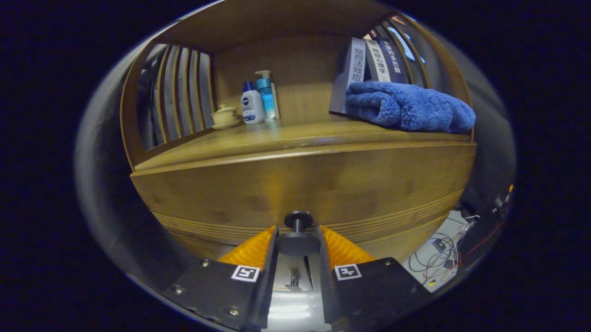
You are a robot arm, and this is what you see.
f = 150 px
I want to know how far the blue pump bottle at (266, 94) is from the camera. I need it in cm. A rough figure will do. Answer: 34 cm.
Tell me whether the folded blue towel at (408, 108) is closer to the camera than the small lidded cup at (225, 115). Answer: Yes.
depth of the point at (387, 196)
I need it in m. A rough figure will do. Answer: 0.12 m.
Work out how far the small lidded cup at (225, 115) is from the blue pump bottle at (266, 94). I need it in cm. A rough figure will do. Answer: 12 cm.
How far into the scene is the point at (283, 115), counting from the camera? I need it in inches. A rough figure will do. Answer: 17 in.
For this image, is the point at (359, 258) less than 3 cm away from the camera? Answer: No.
